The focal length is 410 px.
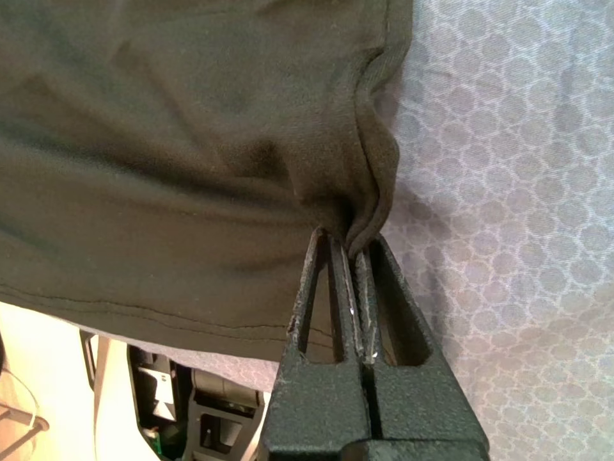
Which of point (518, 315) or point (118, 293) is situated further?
point (118, 293)

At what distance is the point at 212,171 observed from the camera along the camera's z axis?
0.135 metres

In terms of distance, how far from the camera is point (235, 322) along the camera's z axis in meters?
0.158

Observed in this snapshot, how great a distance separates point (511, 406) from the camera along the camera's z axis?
0.141m

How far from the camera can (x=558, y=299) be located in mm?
119

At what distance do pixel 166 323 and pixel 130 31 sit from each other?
11.0cm

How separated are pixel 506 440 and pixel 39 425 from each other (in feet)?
5.038

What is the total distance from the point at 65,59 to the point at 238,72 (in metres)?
0.073

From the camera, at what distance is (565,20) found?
3.80 inches

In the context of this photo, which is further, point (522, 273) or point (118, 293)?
point (118, 293)

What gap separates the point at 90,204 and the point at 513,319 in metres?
0.160

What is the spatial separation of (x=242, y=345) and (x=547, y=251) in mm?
111

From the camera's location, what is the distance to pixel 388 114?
11.7 centimetres

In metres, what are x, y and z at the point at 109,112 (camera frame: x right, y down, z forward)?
(-0.069, -0.041, 0.144)

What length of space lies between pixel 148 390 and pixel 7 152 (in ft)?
2.155

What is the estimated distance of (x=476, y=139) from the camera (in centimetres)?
11.3

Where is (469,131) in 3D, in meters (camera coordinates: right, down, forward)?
(0.045, -0.027, 0.113)

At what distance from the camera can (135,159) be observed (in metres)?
0.149

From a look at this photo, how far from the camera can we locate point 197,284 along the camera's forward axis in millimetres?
160

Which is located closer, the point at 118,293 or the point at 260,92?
the point at 260,92

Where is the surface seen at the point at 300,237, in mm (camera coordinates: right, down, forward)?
(-2, 2, 134)
